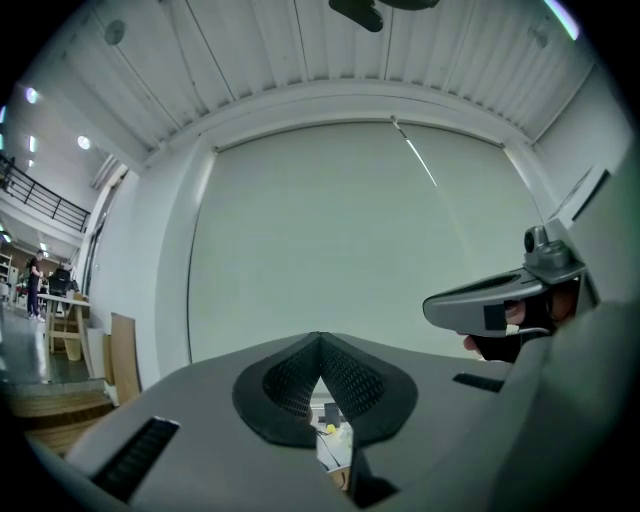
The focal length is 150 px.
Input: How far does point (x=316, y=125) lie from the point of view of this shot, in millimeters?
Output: 1103 mm
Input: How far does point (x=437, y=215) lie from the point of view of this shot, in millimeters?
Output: 746 mm
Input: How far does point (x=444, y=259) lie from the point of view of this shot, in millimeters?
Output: 670 mm
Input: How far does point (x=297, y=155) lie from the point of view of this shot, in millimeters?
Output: 1003 mm
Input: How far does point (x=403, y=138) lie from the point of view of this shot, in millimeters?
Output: 966 mm
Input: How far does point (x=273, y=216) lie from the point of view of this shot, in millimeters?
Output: 870 mm
